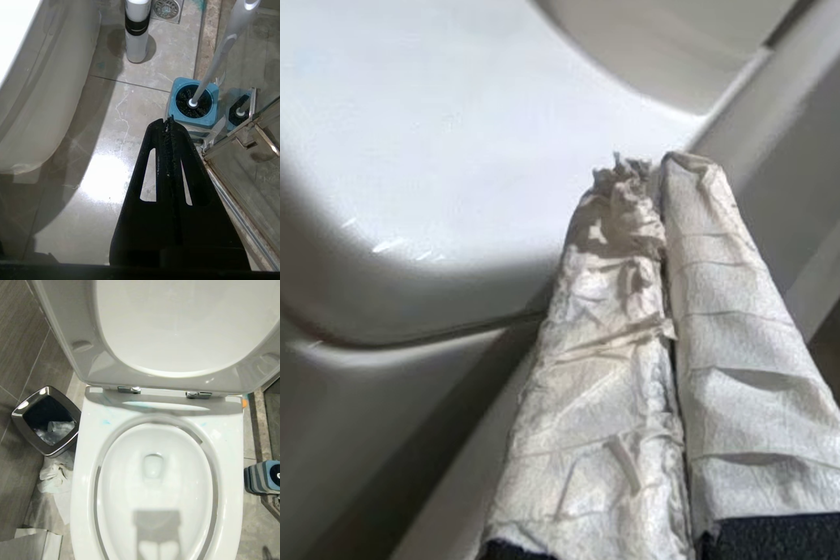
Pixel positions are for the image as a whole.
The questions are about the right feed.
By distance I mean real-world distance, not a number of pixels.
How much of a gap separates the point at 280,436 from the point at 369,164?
7.2 centimetres

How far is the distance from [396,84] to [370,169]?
1.86 inches

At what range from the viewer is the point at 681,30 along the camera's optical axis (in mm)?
334

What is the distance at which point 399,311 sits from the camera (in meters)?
0.20

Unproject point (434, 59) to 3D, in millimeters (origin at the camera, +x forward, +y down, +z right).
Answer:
(273, -71, -40)

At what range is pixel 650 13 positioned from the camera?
13.10 inches

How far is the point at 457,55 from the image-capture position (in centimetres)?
28.3

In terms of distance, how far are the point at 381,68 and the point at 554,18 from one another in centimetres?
12.8

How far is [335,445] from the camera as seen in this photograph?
0.23m

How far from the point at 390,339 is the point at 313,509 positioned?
2.78 inches

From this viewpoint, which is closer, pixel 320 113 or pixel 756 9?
pixel 320 113

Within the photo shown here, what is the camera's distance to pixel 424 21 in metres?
0.29

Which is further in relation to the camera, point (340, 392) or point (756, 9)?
point (756, 9)

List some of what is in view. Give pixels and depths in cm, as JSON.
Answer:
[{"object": "white tank", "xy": [320, 111], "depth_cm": 21.8}]

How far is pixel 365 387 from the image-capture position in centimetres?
21.4

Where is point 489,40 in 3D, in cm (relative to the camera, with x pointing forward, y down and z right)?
(30.7, -8.7, -2.6)

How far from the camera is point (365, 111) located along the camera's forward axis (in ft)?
0.75
